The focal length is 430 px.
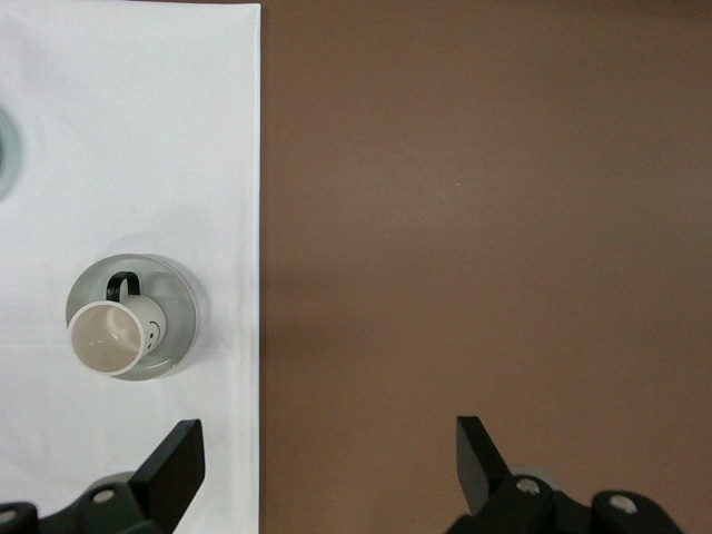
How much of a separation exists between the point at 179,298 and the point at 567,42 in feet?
2.167

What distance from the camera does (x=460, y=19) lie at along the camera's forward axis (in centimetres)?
59.4

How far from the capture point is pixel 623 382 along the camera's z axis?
0.655 meters

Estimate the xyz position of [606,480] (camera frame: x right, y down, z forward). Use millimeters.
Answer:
(390, 332, 670)

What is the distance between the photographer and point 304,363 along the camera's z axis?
2.094ft

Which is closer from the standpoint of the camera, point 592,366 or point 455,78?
point 455,78

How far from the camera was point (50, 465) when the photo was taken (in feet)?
2.108

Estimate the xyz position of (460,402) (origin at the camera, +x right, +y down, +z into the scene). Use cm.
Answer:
(15.3, 20.2, 65.1)

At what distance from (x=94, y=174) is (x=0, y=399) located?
0.364 metres

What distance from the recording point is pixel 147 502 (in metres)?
0.112

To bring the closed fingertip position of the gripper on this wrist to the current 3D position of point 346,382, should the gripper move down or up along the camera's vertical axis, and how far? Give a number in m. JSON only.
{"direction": "down", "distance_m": 0.110}

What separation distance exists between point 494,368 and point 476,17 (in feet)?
1.659

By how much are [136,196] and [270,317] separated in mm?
256

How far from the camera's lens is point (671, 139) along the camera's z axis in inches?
24.38

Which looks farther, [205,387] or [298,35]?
[205,387]

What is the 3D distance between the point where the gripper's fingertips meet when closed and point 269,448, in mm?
546

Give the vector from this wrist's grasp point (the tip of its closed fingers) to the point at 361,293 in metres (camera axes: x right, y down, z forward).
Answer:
(0.014, -0.024, 0.466)

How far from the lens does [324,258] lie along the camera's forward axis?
0.623 metres

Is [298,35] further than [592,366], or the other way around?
[592,366]

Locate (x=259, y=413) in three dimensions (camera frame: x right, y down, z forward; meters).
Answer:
(-0.149, 0.217, 0.644)

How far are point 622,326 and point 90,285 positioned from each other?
0.786 metres

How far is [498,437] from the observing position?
2.159 ft

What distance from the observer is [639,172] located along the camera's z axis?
623mm

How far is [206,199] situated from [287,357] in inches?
10.09

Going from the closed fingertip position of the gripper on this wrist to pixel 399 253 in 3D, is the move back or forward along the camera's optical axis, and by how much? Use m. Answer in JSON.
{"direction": "forward", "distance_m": 0.462}
